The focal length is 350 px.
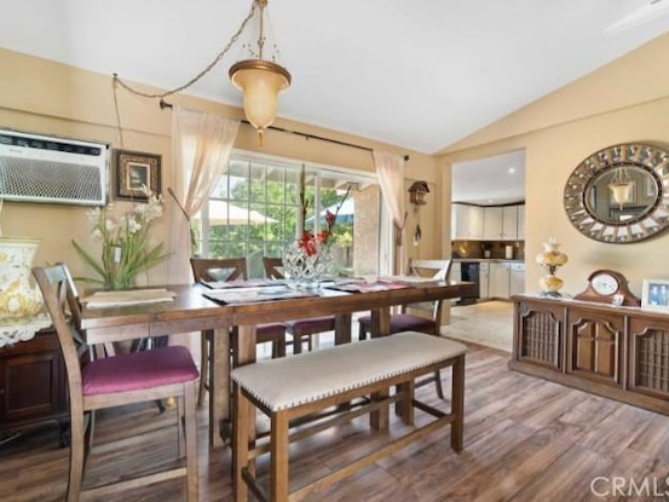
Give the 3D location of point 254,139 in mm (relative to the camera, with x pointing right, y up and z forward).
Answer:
(-754, 1053, 3350)

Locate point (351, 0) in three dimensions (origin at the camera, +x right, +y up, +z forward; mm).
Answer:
(110, 1629, 2306)

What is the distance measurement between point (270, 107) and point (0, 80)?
6.27 ft

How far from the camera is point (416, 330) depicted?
262 centimetres

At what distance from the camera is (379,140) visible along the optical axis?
429cm

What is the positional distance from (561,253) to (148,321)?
3.34 m

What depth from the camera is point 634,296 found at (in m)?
2.87

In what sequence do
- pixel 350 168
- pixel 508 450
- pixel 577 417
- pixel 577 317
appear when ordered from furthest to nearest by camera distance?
pixel 350 168
pixel 577 317
pixel 577 417
pixel 508 450

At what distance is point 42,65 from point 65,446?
2.46 m

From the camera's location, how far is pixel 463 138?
447 centimetres

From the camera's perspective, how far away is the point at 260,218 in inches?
138

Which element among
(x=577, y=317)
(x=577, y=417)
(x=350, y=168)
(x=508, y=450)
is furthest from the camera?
(x=350, y=168)

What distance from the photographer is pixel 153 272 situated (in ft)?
9.40

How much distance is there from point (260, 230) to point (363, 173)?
148cm

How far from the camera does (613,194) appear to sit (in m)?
3.17

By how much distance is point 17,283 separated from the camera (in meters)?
2.05

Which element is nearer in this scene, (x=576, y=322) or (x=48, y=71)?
(x=48, y=71)

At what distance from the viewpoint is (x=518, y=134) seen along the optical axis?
12.8 feet

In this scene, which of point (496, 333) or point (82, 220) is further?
point (496, 333)

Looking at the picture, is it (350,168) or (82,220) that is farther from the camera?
(350,168)

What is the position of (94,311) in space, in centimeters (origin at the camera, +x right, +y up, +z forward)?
(-86, -22, 127)

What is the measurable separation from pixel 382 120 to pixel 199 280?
2575 mm

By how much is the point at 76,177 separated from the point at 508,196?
23.6ft
